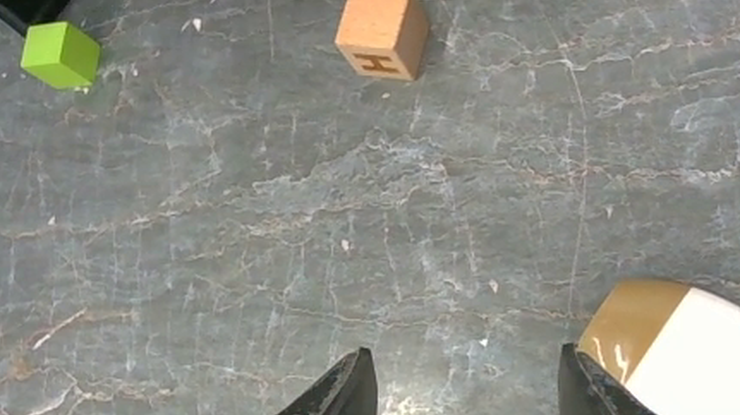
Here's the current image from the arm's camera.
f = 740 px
Robot, how far are your fingertips from the green cube located at <60, 50>?
34.0 centimeters
Is the pointing axis of your fingers within 4 centimeters of the tan cube located at <383, 31>? Write 1 for yes and 0 for no.
0
What's the approach-axis offset to the tan cube located at <383, 31> from the fingertips?
20.9 centimeters
